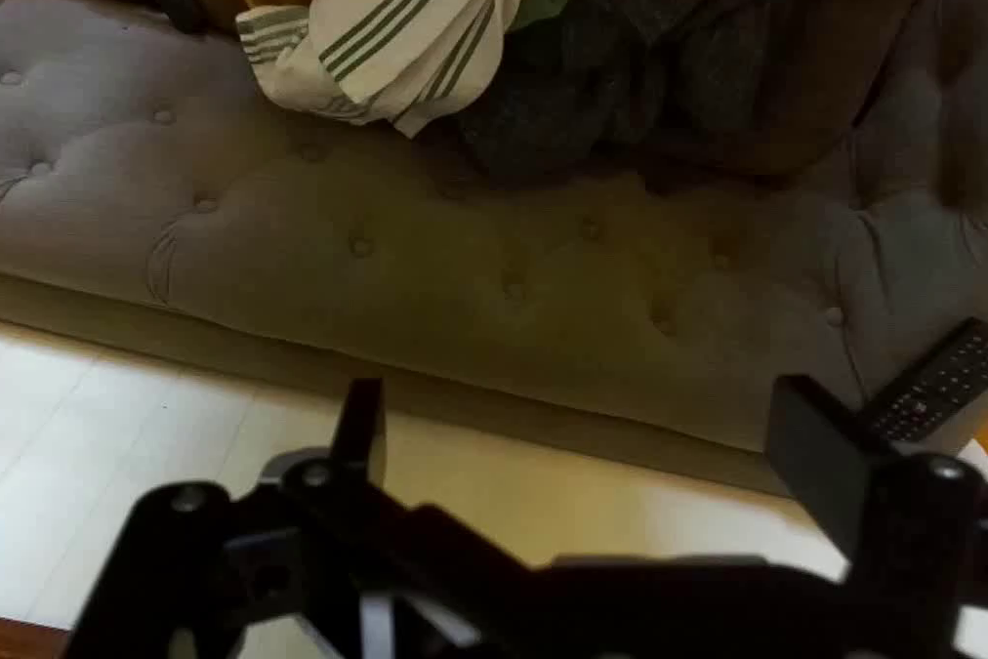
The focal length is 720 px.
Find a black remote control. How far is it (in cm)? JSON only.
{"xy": [946, 382], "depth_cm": 63.6}
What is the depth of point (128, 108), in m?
0.753
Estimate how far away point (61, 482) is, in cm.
59.8
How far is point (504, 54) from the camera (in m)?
0.653
